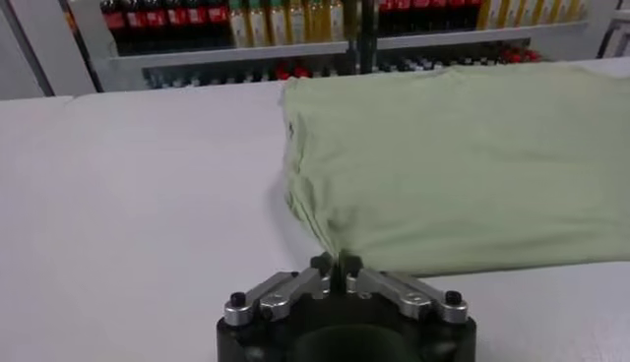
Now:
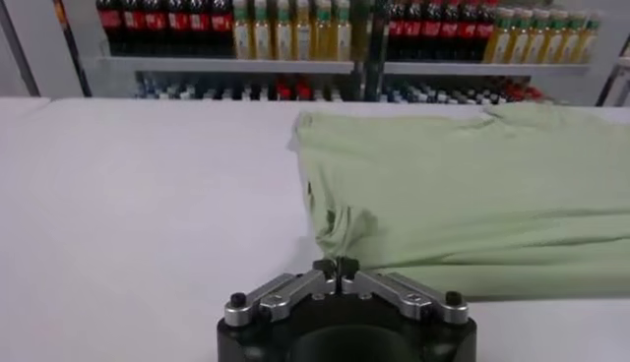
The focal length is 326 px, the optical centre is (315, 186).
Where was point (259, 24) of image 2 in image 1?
[254, 12]
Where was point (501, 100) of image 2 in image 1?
[498, 66]
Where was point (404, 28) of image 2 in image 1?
[394, 2]
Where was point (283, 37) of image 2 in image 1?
[277, 23]
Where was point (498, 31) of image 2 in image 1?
out of view
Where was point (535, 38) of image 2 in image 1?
out of view
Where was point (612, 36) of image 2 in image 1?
out of view
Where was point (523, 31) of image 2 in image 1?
out of view
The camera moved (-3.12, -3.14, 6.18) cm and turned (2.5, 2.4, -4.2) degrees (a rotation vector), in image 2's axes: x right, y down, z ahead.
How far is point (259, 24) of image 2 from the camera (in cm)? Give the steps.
In image 1: (254, 12)
Lens distortion: small
With the camera's turn undone = (254, 12) rotated by (-2.5, -2.4, 4.2) degrees = (254, 24)
Shift in x = 254 − 259 = -5 px, too small to triangulate
Estimated depth ≈ 111.4 cm
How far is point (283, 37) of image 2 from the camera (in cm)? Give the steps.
In image 1: (277, 23)
Lens distortion: small
With the camera's turn undone = (277, 23) rotated by (-2.5, -2.4, 4.2) degrees = (275, 37)
Shift in x = 275 − 283 = -8 px, too small to triangulate
Estimated depth ≈ 114.1 cm
